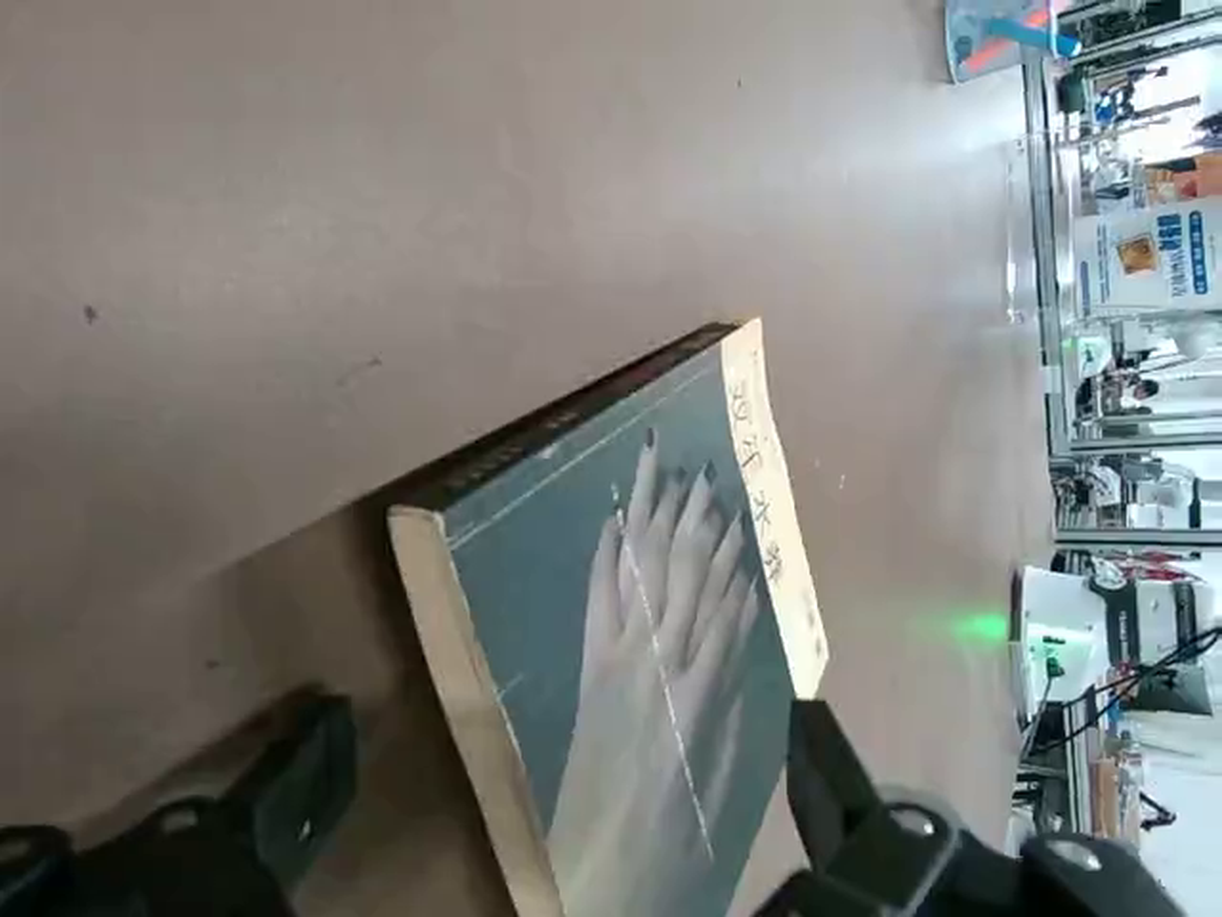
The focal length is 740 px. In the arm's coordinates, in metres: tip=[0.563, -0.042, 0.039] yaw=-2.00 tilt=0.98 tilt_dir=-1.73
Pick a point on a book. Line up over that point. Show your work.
Book: pixel (604, 568)
Spot straight below the gripper: (550, 705)
Gap right in the picture ≈ 0.026 m
Gap up in the picture ≈ 0.029 m
Picture right, in the arm's axes = (cos(yaw), sin(yaw)) = (cos(-2.00), sin(-2.00)) = (-0.416, -0.909)
Picture up, in the arm's axes = (-sin(yaw), cos(yaw)) = (0.909, -0.416)
Move = gap right · picture right + gap up · picture up = 0.026 · (-0.416, -0.909) + 0.029 · (0.909, -0.416) = (0.016, -0.036) m
Target = tip + move = (0.563, -0.042) + (0.016, -0.036) = (0.579, -0.078) m
Distance to move = √(0.016² + (-0.036)²) = 0.039 m
Lined up already (within 0.02 m)? 0.039 ≥ 0.02, so no
